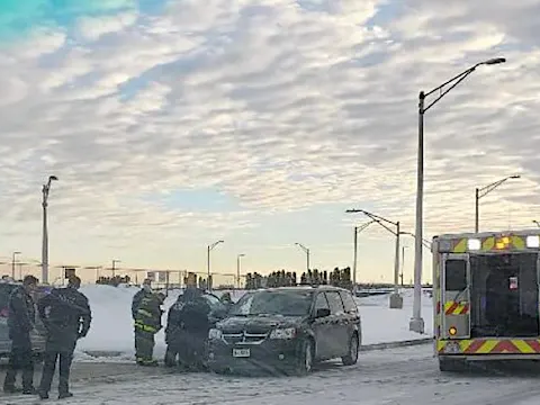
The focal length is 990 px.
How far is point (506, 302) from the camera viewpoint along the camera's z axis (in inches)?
730

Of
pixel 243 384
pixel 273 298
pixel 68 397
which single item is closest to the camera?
pixel 68 397

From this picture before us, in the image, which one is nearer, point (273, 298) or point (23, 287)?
point (23, 287)

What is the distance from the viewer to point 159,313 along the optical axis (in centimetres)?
1820

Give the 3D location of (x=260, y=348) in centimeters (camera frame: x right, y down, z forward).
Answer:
(-16, 247, 1678)

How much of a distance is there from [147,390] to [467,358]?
593 cm

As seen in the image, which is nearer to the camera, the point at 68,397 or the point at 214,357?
the point at 68,397

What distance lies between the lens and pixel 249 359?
1679cm

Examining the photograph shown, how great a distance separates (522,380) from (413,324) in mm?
12500

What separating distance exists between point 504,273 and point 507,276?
79 millimetres

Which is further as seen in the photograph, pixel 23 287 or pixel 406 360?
pixel 406 360

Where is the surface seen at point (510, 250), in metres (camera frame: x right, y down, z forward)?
(4.11, 0.82, 17.06)

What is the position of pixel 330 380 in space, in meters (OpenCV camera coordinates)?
(0.98, 2.90, 16.13)

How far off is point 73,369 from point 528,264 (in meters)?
8.15

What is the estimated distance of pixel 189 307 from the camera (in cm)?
1824

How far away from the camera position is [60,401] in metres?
12.8

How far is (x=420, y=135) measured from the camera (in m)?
28.6

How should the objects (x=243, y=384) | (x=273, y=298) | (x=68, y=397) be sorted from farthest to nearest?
(x=273, y=298) > (x=243, y=384) > (x=68, y=397)

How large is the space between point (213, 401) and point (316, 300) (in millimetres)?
5606

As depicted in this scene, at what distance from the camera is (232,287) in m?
65.1

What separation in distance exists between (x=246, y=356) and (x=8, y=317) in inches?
171

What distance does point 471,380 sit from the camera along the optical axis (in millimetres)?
16470

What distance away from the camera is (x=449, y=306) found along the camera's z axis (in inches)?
679
